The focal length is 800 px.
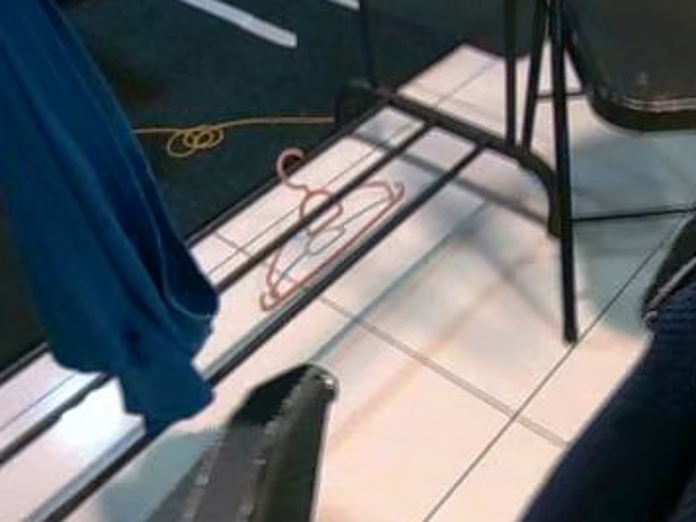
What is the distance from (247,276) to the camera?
4.247 ft

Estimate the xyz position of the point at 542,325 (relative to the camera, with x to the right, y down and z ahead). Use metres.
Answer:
(0.290, 0.096, 1.157)

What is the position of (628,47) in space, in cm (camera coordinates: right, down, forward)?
(37.0, -28.3, 102.4)

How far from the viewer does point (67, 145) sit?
0.702 metres

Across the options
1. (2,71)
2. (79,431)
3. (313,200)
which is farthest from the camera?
(313,200)

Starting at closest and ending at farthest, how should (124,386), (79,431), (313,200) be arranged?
(124,386)
(79,431)
(313,200)

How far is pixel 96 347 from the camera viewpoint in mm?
819

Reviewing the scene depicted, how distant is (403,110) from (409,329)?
16.03 inches

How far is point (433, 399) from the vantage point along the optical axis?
108.5cm

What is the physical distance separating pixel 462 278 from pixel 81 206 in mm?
657

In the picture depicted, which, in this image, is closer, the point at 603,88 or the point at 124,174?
the point at 124,174

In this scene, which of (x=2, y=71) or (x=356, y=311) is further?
(x=356, y=311)

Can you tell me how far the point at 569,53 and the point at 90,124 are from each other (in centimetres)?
66.1

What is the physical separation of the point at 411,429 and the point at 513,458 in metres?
0.141

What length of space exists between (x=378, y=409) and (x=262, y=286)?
0.303 m

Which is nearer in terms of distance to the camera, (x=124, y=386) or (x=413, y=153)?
(x=124, y=386)

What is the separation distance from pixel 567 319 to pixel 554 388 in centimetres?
11.1

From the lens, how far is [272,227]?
136.8 centimetres

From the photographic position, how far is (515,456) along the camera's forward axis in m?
1.007

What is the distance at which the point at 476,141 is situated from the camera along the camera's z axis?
1.299 m

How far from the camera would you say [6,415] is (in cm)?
116.2

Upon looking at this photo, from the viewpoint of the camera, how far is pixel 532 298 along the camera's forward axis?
1196 millimetres

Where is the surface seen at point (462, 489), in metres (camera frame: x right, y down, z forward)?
(0.144, 0.287, 0.982)
